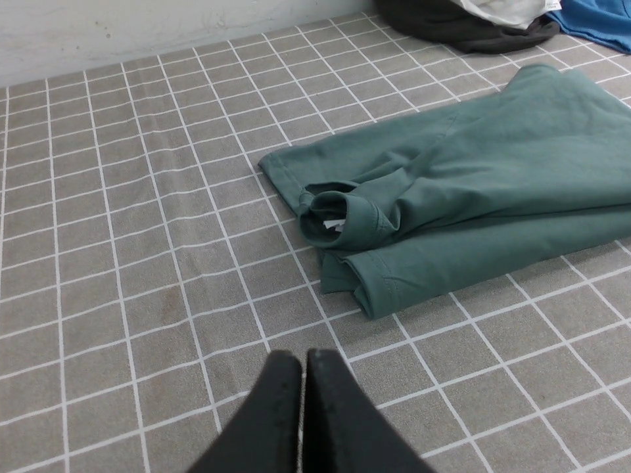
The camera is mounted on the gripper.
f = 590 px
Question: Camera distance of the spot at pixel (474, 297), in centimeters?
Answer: 44.8 centimeters

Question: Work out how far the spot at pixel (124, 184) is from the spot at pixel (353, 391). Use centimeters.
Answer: 52.4 centimeters

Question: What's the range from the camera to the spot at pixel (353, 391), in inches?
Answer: 3.8 inches

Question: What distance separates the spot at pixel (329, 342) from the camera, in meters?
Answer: 0.423 meters

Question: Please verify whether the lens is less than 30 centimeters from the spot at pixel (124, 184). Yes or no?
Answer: no

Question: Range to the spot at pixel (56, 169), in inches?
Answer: 23.7 inches

